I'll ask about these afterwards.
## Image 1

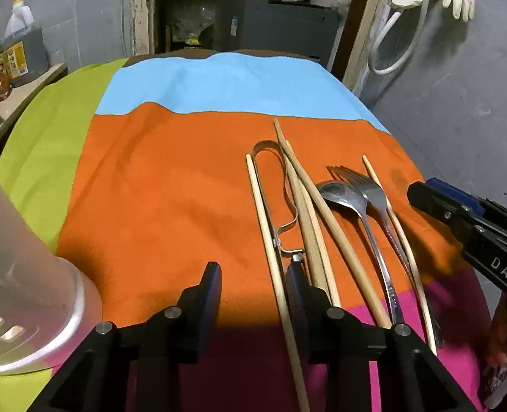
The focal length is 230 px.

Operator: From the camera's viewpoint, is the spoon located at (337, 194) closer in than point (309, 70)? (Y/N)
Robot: Y
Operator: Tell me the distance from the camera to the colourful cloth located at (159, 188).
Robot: 6.0 inches
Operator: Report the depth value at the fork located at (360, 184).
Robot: 6.7 inches
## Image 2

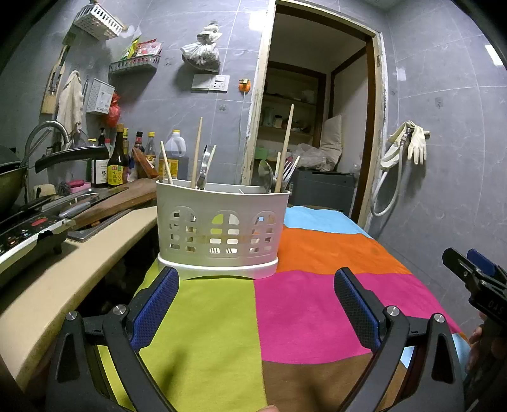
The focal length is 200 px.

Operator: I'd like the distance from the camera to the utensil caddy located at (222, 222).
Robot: 9.3 inches
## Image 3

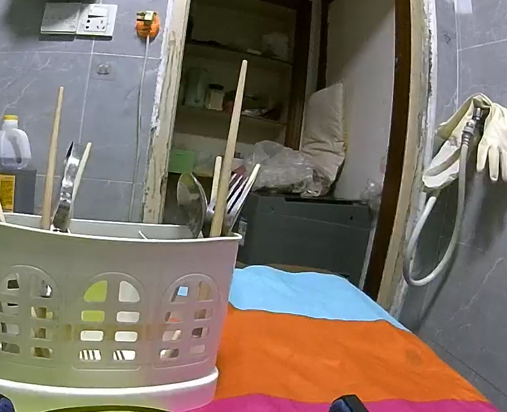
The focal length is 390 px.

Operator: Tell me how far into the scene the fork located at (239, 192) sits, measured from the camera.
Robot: 12.2 inches
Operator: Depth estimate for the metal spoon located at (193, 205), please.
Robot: 11.3 inches
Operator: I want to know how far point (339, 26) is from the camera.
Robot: 76.7 inches
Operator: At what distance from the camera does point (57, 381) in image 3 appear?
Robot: 8.2 inches
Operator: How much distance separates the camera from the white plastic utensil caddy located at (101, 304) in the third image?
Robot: 8.5 inches
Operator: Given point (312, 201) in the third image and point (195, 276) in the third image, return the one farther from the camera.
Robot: point (312, 201) in the third image
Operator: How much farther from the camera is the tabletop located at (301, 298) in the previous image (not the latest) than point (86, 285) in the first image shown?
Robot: 5.6 inches
